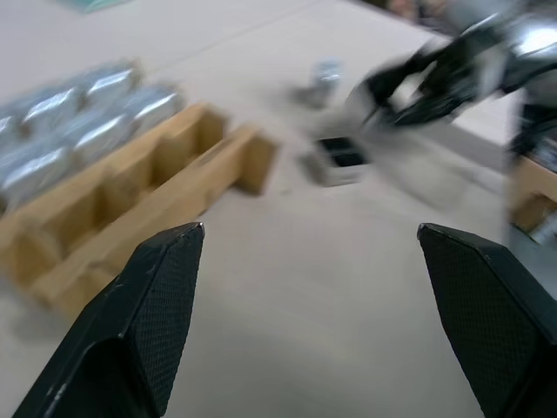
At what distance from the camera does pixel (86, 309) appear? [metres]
It's 0.061 metres away.

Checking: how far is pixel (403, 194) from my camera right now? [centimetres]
Maybe 30.0 centimetres.

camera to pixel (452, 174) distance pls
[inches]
About 13.4 inches from the camera.

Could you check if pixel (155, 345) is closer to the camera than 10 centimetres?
Yes

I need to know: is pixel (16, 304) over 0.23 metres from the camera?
No

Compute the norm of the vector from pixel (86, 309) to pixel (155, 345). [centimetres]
roughly 1.4 centimetres

